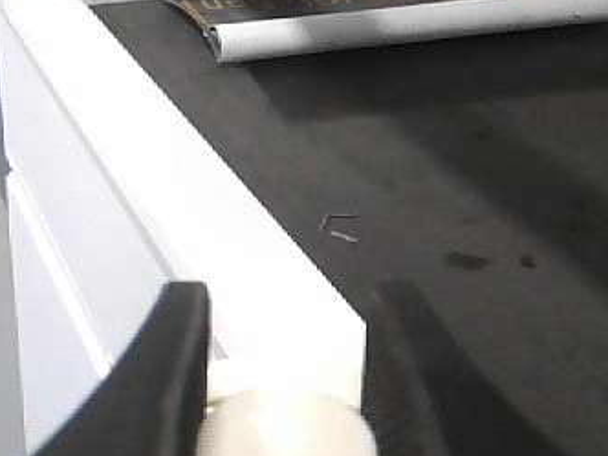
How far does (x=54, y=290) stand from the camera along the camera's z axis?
0.858 m

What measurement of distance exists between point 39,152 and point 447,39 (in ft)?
1.286

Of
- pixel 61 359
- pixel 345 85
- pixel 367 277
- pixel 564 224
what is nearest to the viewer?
pixel 367 277

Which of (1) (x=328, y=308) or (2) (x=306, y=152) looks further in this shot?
(2) (x=306, y=152)

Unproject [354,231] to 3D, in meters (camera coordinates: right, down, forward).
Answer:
(0.031, 0.002, 0.558)

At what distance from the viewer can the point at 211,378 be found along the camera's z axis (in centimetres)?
10.8

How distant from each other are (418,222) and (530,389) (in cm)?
14.7

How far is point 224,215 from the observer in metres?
0.528

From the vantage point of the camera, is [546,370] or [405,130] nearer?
[546,370]

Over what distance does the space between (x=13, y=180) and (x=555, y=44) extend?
581mm

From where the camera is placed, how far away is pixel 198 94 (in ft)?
2.316

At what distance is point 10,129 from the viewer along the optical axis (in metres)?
0.944

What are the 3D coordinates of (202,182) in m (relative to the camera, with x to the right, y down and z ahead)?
(-0.062, -0.028, 0.557)

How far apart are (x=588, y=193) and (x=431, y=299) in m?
0.179

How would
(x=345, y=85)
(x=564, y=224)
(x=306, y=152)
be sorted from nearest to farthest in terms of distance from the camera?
1. (x=564, y=224)
2. (x=306, y=152)
3. (x=345, y=85)

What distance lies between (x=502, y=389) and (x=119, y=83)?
36.6 centimetres

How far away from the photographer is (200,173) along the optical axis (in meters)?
0.565

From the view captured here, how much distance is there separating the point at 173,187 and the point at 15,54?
0.343m

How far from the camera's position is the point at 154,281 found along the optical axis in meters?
0.560

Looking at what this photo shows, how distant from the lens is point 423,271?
0.529 m

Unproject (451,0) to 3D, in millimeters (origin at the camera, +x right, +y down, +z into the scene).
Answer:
(138, -211, 831)

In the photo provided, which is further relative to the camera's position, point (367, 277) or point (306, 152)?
point (306, 152)

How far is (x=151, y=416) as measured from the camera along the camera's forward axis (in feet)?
0.282
